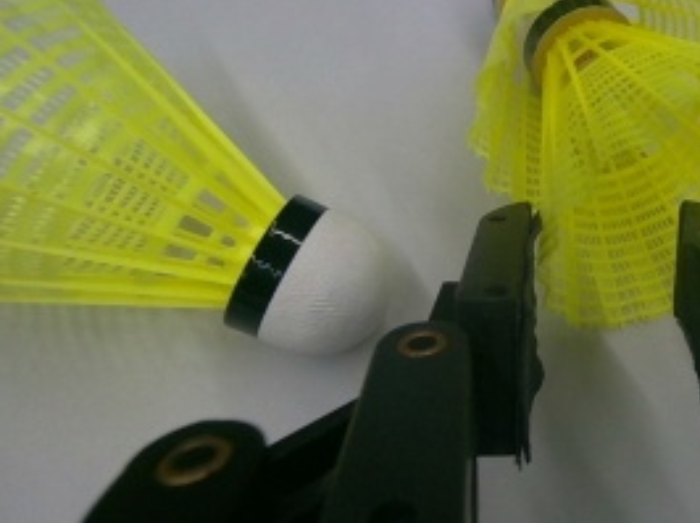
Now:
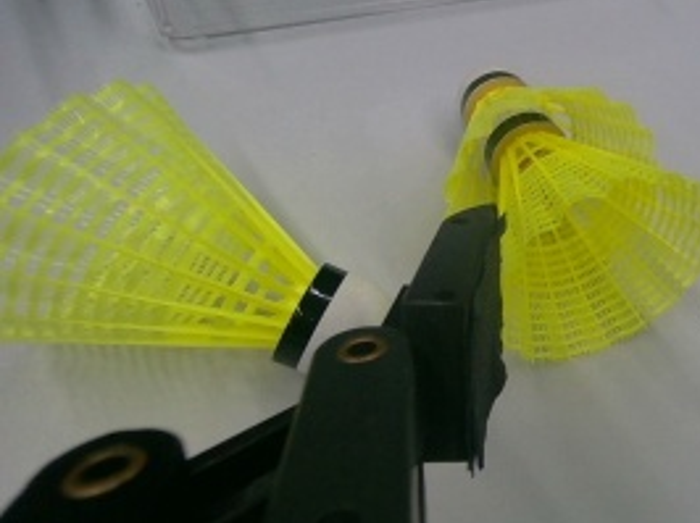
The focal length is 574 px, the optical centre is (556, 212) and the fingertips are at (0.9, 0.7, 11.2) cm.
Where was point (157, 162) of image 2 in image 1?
[25, 43]
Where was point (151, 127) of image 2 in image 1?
out of view
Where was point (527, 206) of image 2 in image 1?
[594, 113]
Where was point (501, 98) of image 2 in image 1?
out of view
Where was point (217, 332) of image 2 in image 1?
[145, 287]
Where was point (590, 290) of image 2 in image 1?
[651, 236]
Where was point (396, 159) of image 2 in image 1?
[408, 58]
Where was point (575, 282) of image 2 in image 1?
[632, 225]
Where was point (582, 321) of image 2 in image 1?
[640, 277]
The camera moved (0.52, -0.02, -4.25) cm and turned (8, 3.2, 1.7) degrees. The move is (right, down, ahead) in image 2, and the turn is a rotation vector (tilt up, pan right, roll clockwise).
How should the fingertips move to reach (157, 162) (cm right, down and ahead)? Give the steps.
In image 1: (25, 43)
Lens distortion: small
Corrected for the turn = (25, 43) rotated by (-8, -3.2, -1.7) degrees = (-24, 137)
Parallax in x = -24 - 157 = -181 px
Pixels from centre = -24 - 556 = -580 px
Depth = (focal length · move right - pixels from centre · move ahead) / parallax = (574 · 0.52 - (-580) · (-4.25)) / (-181) = (298.48 - 2465) / (-181) = -2166.52 / (-181) = 12.0 cm
Right of the camera = (x - centre x) · depth / focal length = (157 - 556) · 12.0 / 574 = -8.3 cm
Down from the camera = (y - centre y) · depth / focal length = (162 - 212) · 12.0 / 574 = -1.0 cm
From the fingertips = (right, down, depth) - fingertips = (-8.3, -1.0, 12.0) - (0.9, 0.7, 11.2) = (-9.2, -1.7, 0.8) cm
Is that point where the fingertips would close? no
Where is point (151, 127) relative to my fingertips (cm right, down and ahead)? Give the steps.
In image 1: out of view, so can't triangulate
Estimated depth ≈ 12.4 cm
Right of the camera ≈ -8.9 cm
Down from the camera ≈ -1.9 cm
From the fingertips = (right, down, depth) - fingertips = (-8.9, -1.9, 12.4) - (0.9, 0.7, 11.2) = (-9.8, -2.6, 1.2) cm
Is that point where the fingertips would close? no
